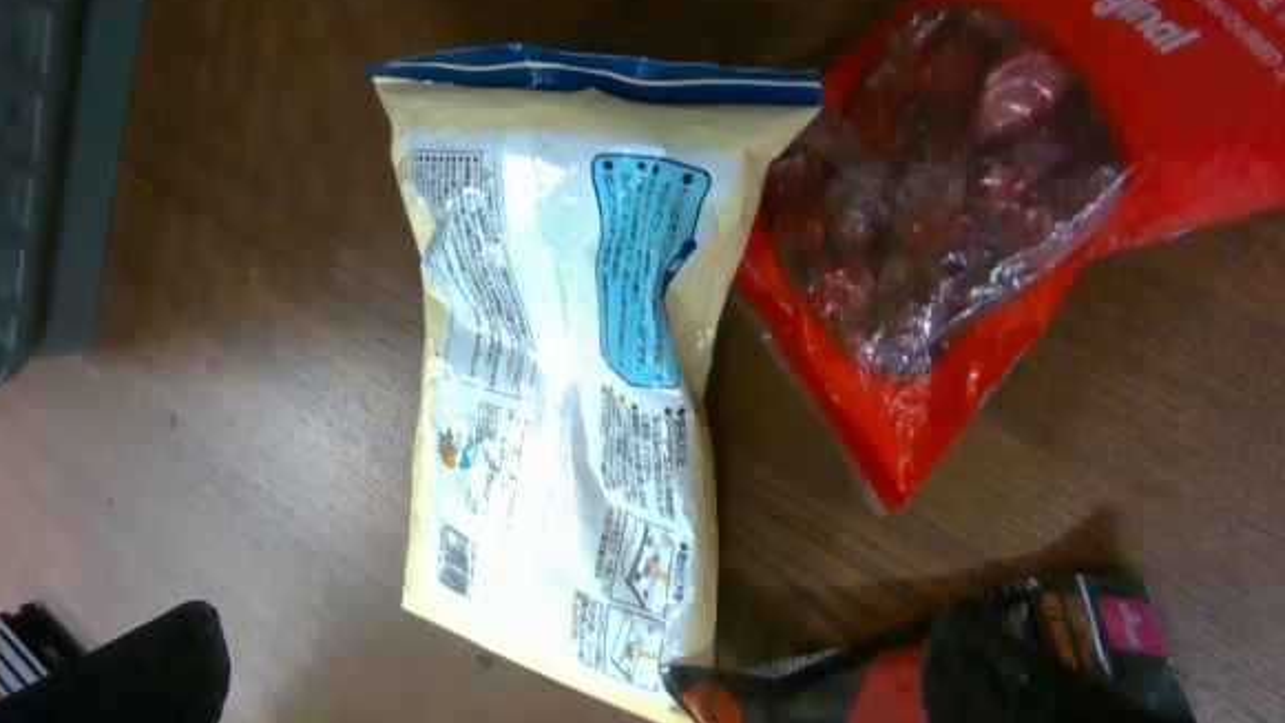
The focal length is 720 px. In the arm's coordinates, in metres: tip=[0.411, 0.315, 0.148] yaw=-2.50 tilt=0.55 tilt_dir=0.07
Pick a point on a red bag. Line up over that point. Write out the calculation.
Red bag: at (1047, 129)
Spot straight below the gripper: (794, 431)
Offset right in the image ≈ 0.058 m
Offset up in the image ≈ 0.080 m
Image right, in the arm's axes = (cos(yaw), sin(yaw)) = (cos(-2.50), sin(-2.50)) = (-0.801, -0.598)
Image up, in the arm's axes = (-sin(yaw), cos(yaw)) = (0.598, -0.801)
Move = offset right × image right + offset up × image up = 0.058 × (-0.801, -0.598) + 0.080 × (0.598, -0.801) = (0.001, -0.099) m
Goal = tip + move = (0.411, 0.315) + (0.001, -0.099) = (0.412, 0.216) m
Distance to move = √(0.001² + (-0.099)²) = 0.099 m
Lined up before the move (within 0.02 m)? 0.099 ≥ 0.02, so no
